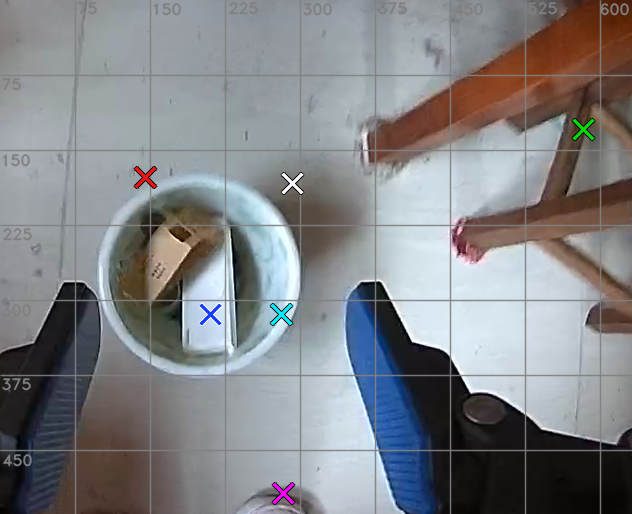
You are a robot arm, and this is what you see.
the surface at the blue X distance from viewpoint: 555 mm.
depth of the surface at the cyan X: 536 mm.
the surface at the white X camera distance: 723 mm.
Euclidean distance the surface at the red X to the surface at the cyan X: 257 mm.
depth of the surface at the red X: 661 mm.
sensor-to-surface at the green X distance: 649 mm.
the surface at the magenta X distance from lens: 700 mm.
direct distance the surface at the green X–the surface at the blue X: 485 mm.
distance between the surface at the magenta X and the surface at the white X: 396 mm.
